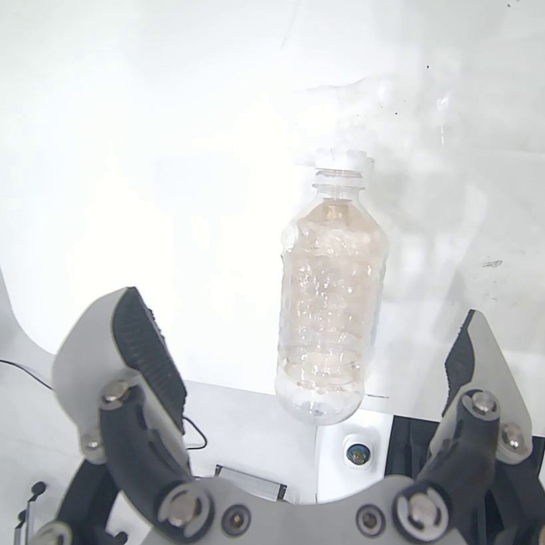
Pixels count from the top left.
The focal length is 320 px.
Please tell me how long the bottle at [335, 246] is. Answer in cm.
17.5 cm
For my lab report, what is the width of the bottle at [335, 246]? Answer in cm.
6.3 cm
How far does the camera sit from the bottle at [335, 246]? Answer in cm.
18.0 cm
